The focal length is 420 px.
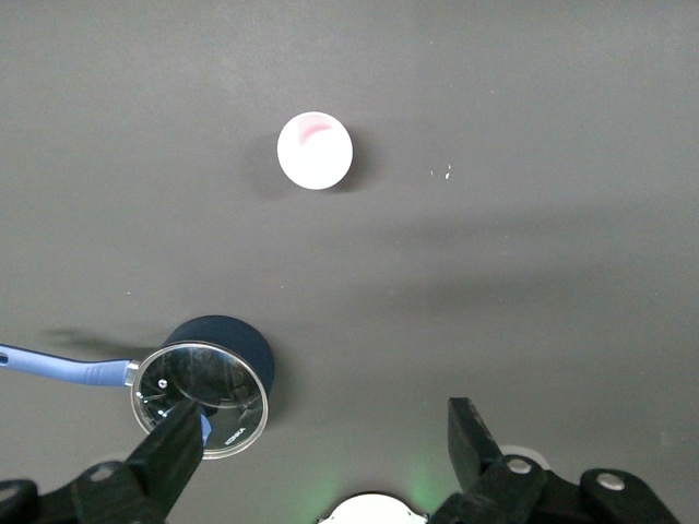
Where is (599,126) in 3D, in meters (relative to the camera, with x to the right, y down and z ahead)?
(0.290, -0.166, 0.494)

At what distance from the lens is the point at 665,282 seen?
1.834 feet

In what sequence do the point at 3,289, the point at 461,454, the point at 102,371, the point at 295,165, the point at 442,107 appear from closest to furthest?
the point at 461,454, the point at 295,165, the point at 442,107, the point at 102,371, the point at 3,289

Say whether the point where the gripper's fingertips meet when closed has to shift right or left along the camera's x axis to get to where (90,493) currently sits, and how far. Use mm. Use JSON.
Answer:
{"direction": "left", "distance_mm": 51}

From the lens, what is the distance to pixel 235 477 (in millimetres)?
682

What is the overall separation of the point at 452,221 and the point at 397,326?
16.3 cm

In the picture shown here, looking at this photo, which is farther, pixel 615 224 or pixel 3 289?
pixel 3 289

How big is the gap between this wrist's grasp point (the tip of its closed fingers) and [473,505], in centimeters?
8.8

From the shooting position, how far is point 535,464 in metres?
0.106

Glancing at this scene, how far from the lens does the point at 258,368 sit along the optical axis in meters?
0.547

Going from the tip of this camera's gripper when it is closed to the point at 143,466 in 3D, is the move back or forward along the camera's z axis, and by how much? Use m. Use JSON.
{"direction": "back", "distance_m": 0.049}

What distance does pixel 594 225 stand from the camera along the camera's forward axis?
1.752 ft

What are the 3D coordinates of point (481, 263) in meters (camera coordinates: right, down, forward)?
(0.168, -0.004, 0.553)

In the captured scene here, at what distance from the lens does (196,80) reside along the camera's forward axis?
0.483 metres

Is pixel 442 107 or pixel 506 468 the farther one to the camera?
pixel 442 107

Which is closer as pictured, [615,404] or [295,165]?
[295,165]

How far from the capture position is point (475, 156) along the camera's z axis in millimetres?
508

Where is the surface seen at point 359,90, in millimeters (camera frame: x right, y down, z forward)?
(8, -203, 485)

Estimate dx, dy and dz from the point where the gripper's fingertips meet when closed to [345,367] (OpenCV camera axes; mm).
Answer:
(0, 82, 445)

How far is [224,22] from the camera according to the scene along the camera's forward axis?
463 mm

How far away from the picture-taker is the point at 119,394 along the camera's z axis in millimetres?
630

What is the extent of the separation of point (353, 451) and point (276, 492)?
0.154 metres

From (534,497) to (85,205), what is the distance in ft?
1.955

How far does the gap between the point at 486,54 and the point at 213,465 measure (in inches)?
27.59

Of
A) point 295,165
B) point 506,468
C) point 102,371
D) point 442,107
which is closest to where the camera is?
point 506,468

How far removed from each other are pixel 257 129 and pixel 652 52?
45.4 cm
